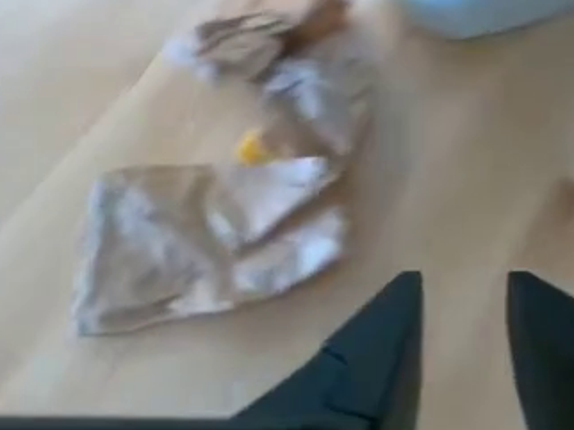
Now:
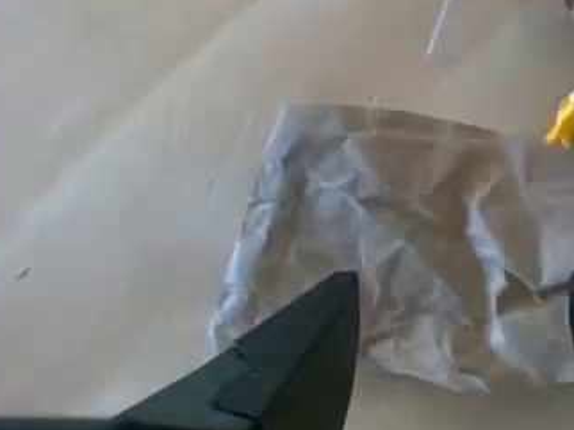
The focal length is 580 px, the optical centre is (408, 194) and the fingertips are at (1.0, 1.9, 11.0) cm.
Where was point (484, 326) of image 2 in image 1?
[231, 273]
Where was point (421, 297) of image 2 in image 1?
[193, 267]
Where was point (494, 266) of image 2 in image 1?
[230, 238]
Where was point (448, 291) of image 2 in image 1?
[207, 259]
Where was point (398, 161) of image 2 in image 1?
[160, 191]
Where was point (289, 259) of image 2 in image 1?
[112, 263]
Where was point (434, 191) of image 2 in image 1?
[184, 203]
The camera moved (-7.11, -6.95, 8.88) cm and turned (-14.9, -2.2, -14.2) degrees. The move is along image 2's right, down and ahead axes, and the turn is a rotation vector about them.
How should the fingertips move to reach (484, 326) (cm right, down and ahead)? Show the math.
Match in image 1: (231, 273)
Lens distortion: small
Corrected for the turn = (231, 273) rotated by (14.9, 2.2, 14.2) degrees = (258, 80)
Disparity in y = 80 - 326 = -246 px
Pixels from centre = 80 - 194 = -114 px
Depth = (focal length × move down - pixels from centre × move ahead) / disparity = (580 × (-6.95) - (-114) × 8.88) / (-246) = (-4031 - (-1012.32)) / (-246) = -3018.68 / (-246) = 12.3 cm
Right of the camera = (x - centre x) × depth / focal length = (484 - 408) × 12.3 / 580 = 1.6 cm
Down from the camera = (y - centre y) × depth / focal length = (326 - 194) × 12.3 / 580 = 2.8 cm
Offset = (right, down, depth) - fingertips = (1.6, 2.8, 12.3) - (1.0, 1.9, 11.0) = (0.6, 0.9, 1.3) cm
If I closed now, would that point be between the fingertips? maybe
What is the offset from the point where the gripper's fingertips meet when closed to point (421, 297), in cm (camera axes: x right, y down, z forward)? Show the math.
Match in image 1: (193, 267)
Lens distortion: small
Corrected for the turn = (193, 267) rotated by (14.9, 2.2, 14.2) degrees = (223, 64)
Disparity in y = 64 - 297 = -233 px
Pixels from centre = 64 - 194 = -130 px
Depth = (focal length × move down - pixels from centre × move ahead) / disparity = (580 × (-6.95) - (-130) × 8.88) / (-233) = (-4031 - (-1154.4)) / (-233) = -2876.6 / (-233) = 12.3 cm
Right of the camera = (x - centre x) × depth / focal length = (421 - 408) × 12.3 / 580 = 0.3 cm
Down from the camera = (y - centre y) × depth / focal length = (297 - 194) × 12.3 / 580 = 2.2 cm
Offset = (right, down, depth) - fingertips = (0.3, 2.2, 12.3) - (1.0, 1.9, 11.0) = (-0.7, 0.3, 1.3) cm
If I closed now, would that point be between the fingertips? maybe
